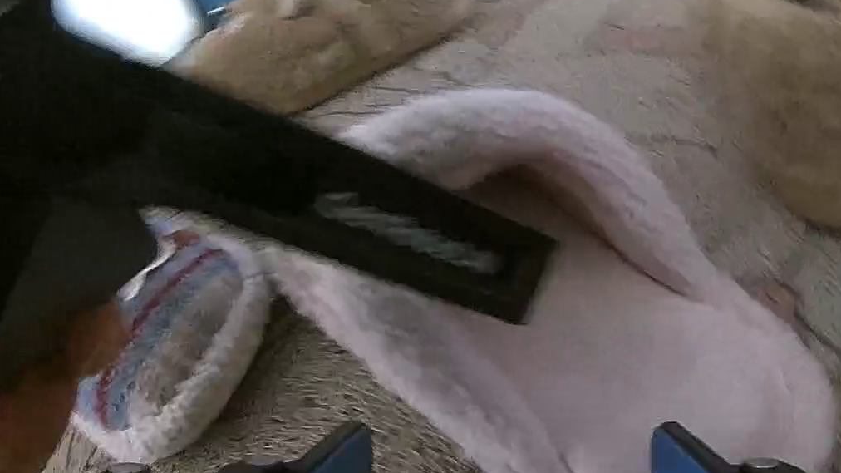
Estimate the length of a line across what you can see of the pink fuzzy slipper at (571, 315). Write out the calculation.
True size: about 10.4 cm
Edge pixels: (458, 444), (672, 202)
Apparent size = sqrt((672 - 458)^2 + (444 - 202)^2) = 323 px
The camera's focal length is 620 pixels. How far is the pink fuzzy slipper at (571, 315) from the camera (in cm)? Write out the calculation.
Depth = focal length * true size / apparent size = 620 * 10.4 / 323 = 20.0 cm
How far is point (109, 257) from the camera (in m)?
0.108
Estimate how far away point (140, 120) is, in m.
0.076
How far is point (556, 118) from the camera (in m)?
0.190
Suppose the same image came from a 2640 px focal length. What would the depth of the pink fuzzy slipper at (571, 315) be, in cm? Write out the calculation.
Depth = focal length * true size / apparent size = 2640 * 10.4 / 323 = 85.0 cm
